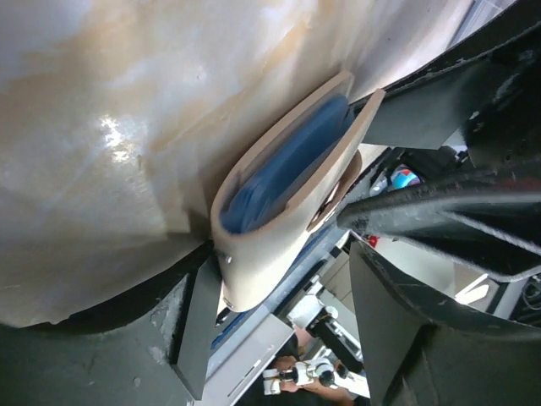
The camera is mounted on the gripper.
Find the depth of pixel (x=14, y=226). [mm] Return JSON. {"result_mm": 63}
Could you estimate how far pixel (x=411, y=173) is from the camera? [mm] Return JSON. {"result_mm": 555}
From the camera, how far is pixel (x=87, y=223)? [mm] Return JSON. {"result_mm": 79}
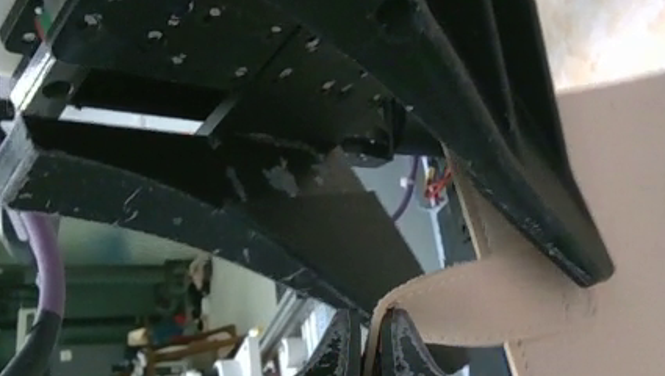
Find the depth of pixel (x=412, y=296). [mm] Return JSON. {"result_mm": 143}
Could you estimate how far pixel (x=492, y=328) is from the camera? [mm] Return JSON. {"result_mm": 148}
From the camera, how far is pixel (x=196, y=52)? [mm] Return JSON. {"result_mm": 148}
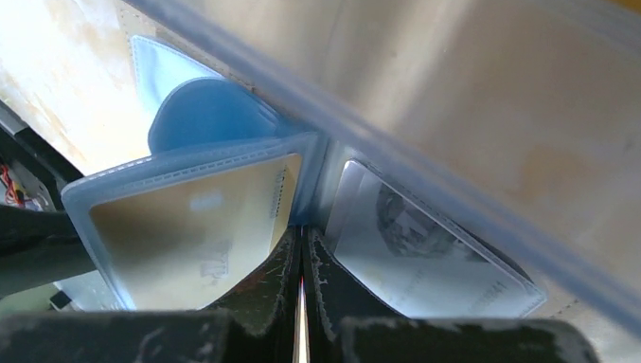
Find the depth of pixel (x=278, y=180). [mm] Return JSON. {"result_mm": 122}
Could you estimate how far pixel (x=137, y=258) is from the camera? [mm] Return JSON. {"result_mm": 114}
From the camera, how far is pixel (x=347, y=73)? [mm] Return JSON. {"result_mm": 101}
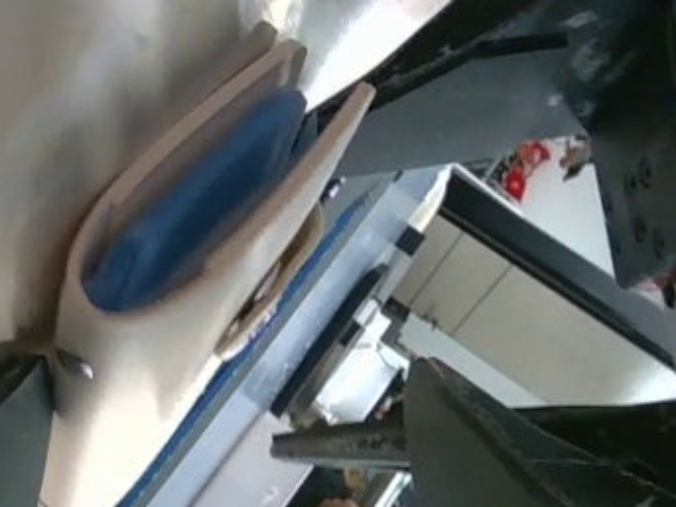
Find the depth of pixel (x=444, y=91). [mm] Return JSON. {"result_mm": 173}
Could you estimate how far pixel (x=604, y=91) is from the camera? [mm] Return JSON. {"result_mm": 191}
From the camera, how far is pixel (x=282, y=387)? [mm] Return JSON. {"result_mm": 797}
